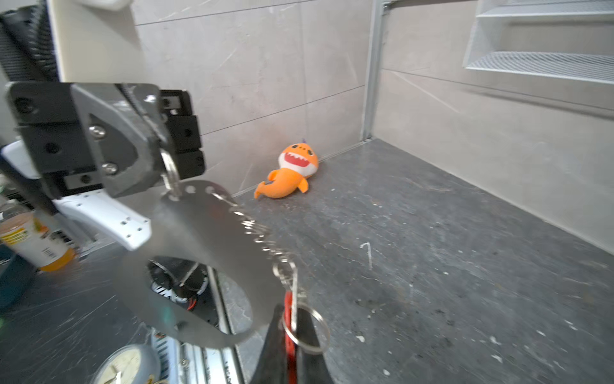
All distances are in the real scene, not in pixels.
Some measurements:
distance between point (386, 122) and point (321, 305)	70.2 cm.
distance between point (498, 216) and point (61, 106)	74.9 cm.
distance between point (115, 31) and point (316, 21)	64.5 cm.
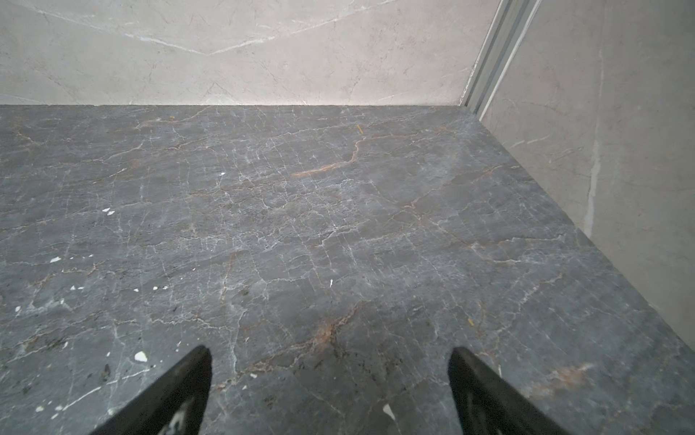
distance between point (212, 393) and point (285, 126)	30.1 cm.
distance between point (610, 184) and point (52, 182)	60.8 cm.
distance between point (619, 82) and point (360, 58)	30.6 cm.
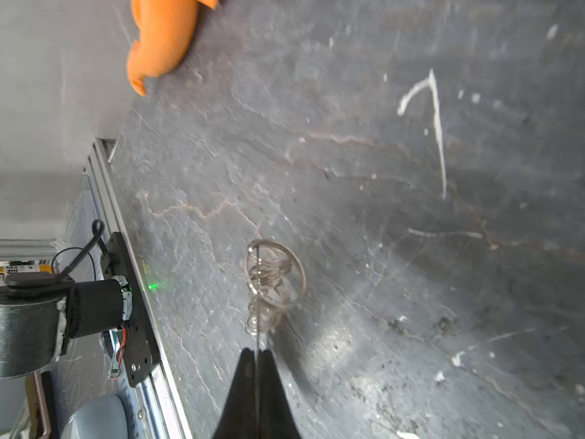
distance between point (33, 161) and point (460, 134)	62.9 cm.
distance between point (479, 32) and point (56, 312)	38.8 cm.
distance between point (430, 93) and point (272, 48)	13.9 cm.
